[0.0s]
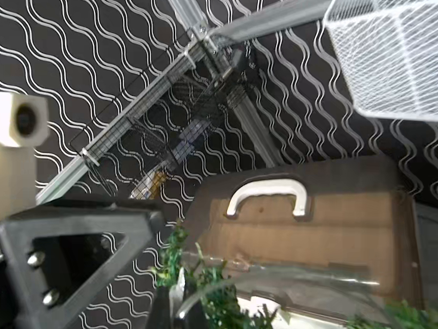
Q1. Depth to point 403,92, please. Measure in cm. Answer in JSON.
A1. {"estimate_cm": 25.6}

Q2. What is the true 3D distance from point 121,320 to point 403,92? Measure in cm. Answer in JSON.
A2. {"estimate_cm": 70.6}

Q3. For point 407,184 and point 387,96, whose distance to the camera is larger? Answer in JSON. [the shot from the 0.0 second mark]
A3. {"estimate": "point 407,184"}

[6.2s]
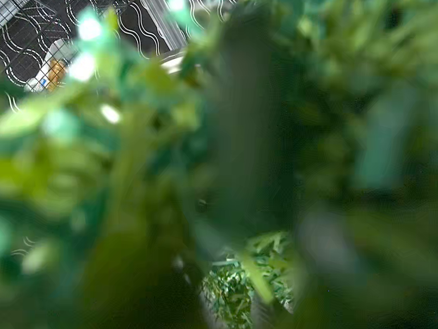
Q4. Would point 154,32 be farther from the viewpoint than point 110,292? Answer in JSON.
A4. {"estimate": true}

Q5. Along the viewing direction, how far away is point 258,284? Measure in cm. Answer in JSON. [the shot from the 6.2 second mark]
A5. {"estimate_cm": 9.9}

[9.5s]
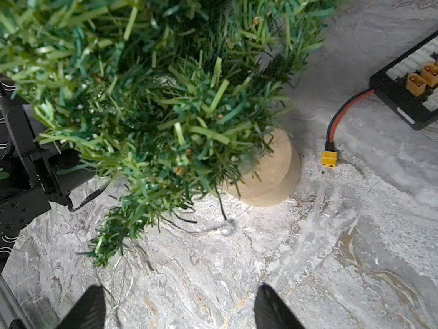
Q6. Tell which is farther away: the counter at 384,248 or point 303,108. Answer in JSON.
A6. {"estimate": "point 303,108"}

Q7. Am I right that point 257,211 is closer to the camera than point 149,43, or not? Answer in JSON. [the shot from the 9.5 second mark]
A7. {"estimate": false}

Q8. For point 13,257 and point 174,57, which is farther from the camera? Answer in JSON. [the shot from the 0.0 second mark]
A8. {"estimate": "point 174,57"}

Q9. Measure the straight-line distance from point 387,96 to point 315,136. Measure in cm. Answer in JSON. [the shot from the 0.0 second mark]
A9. {"estimate_cm": 35.4}

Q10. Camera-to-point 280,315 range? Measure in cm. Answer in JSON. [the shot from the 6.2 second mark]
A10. {"estimate_cm": 8.3}

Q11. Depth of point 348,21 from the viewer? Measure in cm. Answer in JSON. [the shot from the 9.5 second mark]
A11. {"estimate_cm": 35.7}

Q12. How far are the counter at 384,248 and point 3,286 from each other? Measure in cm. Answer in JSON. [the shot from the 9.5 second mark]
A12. {"estimate_cm": 71.5}

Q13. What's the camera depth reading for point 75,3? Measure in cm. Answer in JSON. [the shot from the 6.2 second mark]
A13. {"estimate_cm": 47.8}

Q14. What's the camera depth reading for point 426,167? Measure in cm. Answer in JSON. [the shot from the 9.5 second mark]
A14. {"estimate_cm": 27.7}

